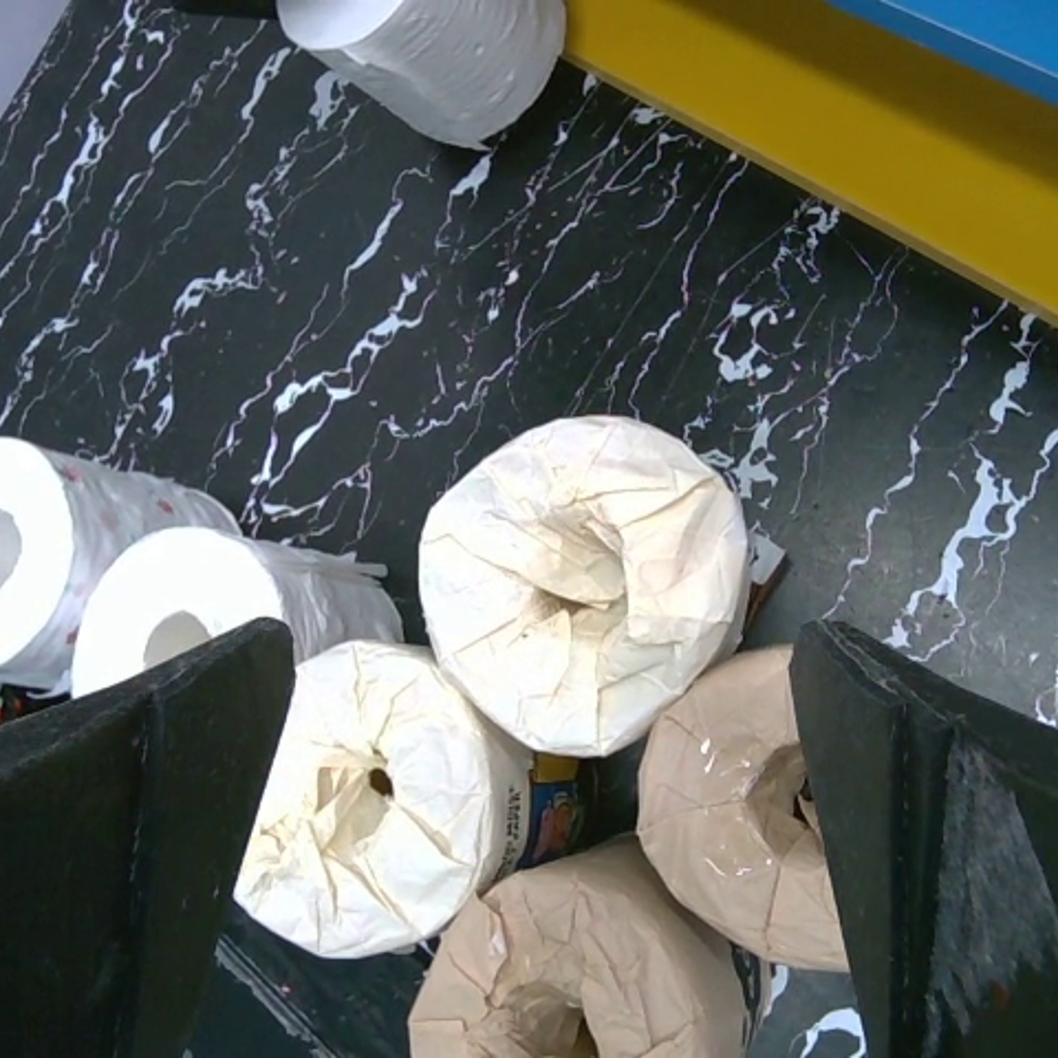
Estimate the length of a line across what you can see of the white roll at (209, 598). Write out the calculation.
Physical size ≈ 13.5 cm
Opposite edges: (84, 618), (383, 572)
Apparent size = sqrt((383 - 84)^2 + (618 - 572)^2) = 303 px
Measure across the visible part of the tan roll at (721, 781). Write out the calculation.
Physical size ≈ 8.3 cm
Opposite edges: (703, 678), (752, 951)
Apparent size = sqrt((752 - 703)^2 + (951 - 678)^2) = 277 px
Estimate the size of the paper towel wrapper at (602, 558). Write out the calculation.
Physical size ≈ 11.1 cm
Opposite edges: (465, 689), (703, 463)
Apparent size = sqrt((703 - 465)^2 + (689 - 463)^2) = 328 px
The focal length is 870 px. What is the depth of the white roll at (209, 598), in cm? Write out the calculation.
Depth = focal length * physical size / apparent size = 870 * 13.5 / 303 = 38.8 cm
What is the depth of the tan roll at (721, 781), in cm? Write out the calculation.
Depth = focal length * physical size / apparent size = 870 * 8.3 / 277 = 26.1 cm
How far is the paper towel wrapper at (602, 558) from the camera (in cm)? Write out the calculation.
Depth = focal length * physical size / apparent size = 870 * 11.1 / 328 = 29.4 cm
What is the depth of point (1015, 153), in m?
0.38
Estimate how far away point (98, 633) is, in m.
0.38
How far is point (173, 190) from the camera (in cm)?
55.2
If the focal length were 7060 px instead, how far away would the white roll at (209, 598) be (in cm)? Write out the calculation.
Depth = focal length * physical size / apparent size = 7060 * 13.5 / 303 = 314.6 cm
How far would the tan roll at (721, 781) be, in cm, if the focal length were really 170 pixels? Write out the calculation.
Depth = focal length * physical size / apparent size = 170 * 8.3 / 277 = 5.1 cm
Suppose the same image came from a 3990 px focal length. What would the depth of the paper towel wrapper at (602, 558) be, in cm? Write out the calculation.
Depth = focal length * physical size / apparent size = 3990 * 11.1 / 328 = 135.0 cm
